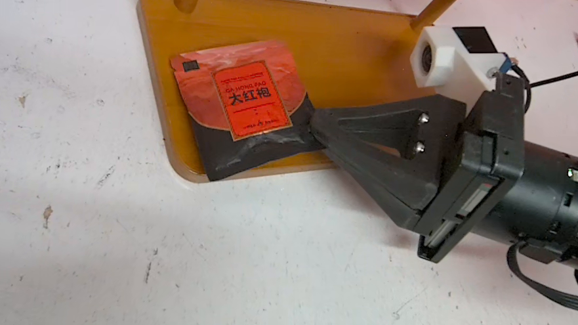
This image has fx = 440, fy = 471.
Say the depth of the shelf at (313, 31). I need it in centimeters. Approximately 35.2 centimeters.
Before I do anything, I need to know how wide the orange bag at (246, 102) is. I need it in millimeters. I'd say 75 millimeters.
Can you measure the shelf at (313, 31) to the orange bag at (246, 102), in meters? I'd say 0.115 meters.
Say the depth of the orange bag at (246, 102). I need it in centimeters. Somewhere near 27.1 centimeters.
